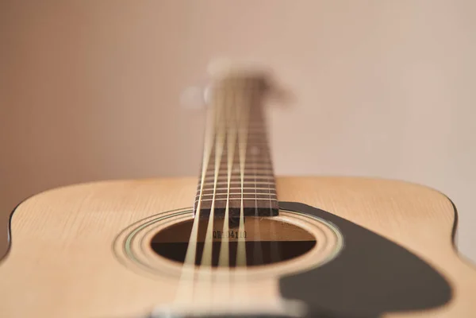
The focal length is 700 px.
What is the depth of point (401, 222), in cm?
41.2
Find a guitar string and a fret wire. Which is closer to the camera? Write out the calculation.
Guitar string: at (230, 156), depth ≈ 50.6 cm
Fret wire: at (236, 199), depth ≈ 44.7 cm
Comparison: 44.7 < 50.6
Closer to the camera: fret wire
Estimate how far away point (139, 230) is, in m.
0.415
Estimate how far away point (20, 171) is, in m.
0.678
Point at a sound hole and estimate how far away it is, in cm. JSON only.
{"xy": [254, 238], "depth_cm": 44.0}
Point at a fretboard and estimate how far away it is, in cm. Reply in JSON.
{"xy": [237, 154], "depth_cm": 50.8}
